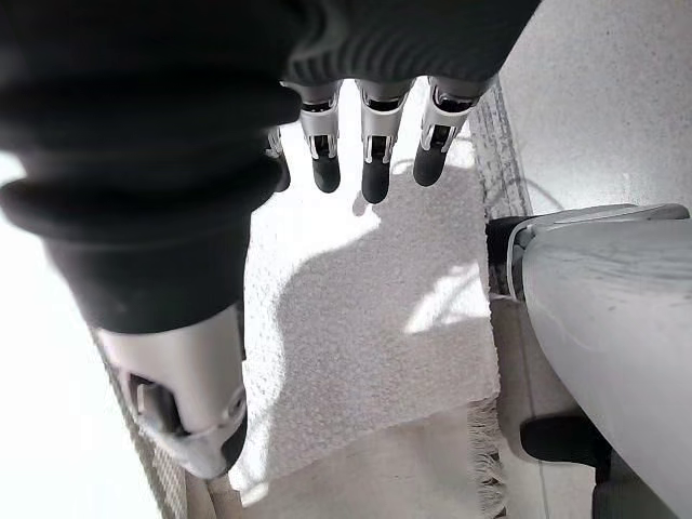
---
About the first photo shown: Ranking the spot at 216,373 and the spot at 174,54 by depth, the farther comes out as the spot at 216,373.
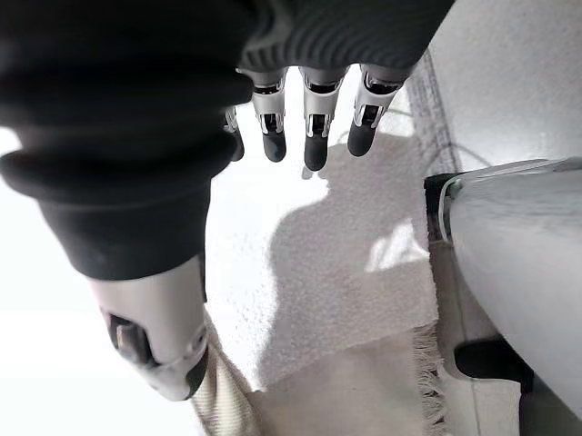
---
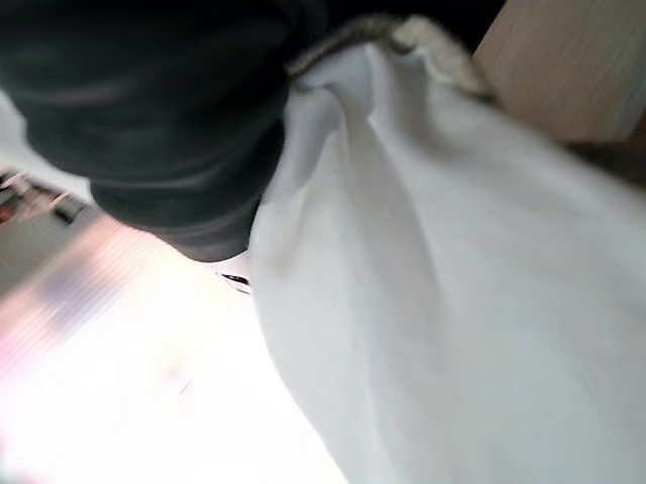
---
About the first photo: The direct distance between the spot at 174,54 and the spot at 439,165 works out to 5.7 in.
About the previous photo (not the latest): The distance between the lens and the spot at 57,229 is 2.6 in.
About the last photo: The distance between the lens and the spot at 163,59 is 3.8 in.
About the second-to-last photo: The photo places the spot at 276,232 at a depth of 13.8 in.
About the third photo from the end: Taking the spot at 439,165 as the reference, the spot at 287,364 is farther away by 6.5 in.
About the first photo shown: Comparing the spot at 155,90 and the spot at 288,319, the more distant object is the spot at 288,319.
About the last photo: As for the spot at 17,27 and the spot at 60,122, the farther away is the spot at 60,122.
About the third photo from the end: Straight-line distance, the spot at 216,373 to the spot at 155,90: 2.3 in.
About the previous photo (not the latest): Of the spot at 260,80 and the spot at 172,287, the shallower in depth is the spot at 172,287.
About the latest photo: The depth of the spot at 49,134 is 4.4 in.
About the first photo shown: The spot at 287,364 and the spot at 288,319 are 1.8 in apart.
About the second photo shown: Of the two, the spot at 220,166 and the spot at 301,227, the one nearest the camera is the spot at 220,166.
